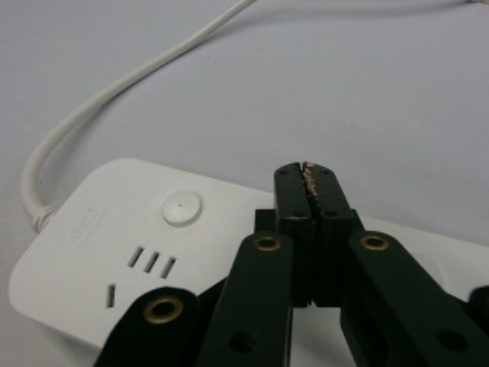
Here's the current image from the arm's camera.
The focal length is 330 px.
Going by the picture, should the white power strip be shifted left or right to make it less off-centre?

right

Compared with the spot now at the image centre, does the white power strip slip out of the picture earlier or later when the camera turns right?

earlier

